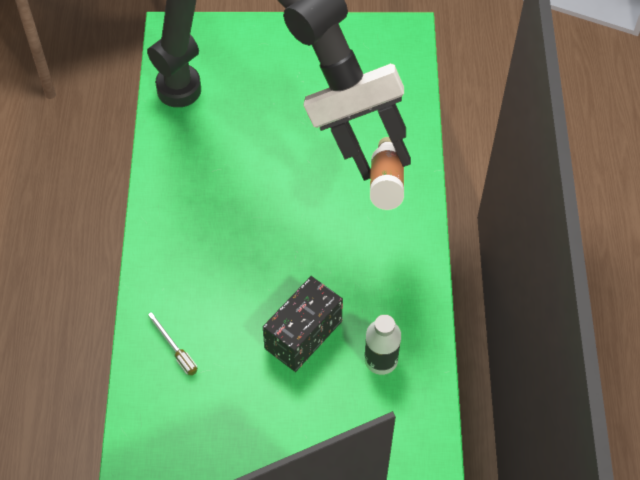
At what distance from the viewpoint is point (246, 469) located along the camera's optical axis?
5.864 ft

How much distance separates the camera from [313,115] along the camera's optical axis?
1.725 m

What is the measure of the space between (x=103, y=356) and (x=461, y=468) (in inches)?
45.93

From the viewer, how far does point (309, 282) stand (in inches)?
73.33

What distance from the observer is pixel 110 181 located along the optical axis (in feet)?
9.718

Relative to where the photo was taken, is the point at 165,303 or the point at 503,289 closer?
the point at 165,303

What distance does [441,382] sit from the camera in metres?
1.862

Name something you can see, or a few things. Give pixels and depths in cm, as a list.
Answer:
- bottle [382, 345]: 179.1 cm

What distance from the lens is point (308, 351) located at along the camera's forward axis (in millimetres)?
1861

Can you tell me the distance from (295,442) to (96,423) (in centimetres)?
94.1

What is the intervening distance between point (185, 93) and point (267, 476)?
970mm

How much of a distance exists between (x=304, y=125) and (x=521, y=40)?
0.477 metres

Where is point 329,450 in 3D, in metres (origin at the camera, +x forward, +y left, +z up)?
(1.340, -0.011, -0.238)

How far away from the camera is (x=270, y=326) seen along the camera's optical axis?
1.822 metres

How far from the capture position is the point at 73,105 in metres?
3.086

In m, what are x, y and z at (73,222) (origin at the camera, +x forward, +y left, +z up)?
(2.899, 0.604, 0.043)

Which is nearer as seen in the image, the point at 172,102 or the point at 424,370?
the point at 424,370

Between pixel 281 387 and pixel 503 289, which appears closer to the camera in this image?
pixel 281 387
